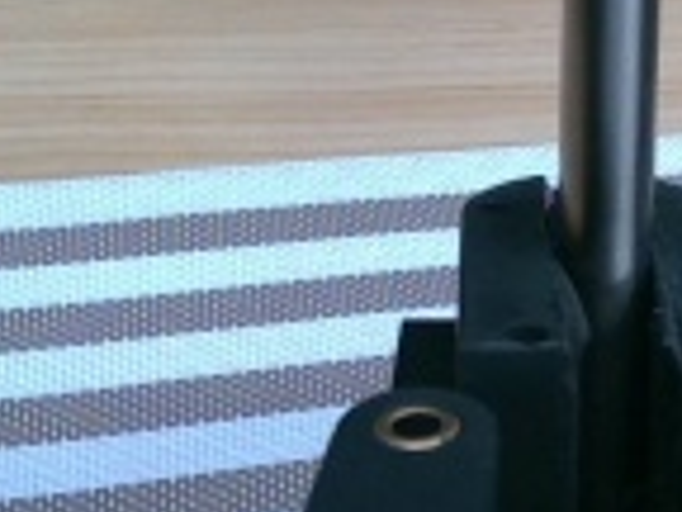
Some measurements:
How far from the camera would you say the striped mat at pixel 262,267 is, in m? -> 0.242 m
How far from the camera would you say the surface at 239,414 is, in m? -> 0.220 m
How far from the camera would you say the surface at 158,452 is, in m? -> 0.214 m
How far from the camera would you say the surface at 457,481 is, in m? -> 0.067 m
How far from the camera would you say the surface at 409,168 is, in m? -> 0.262 m
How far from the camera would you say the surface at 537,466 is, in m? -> 0.078 m
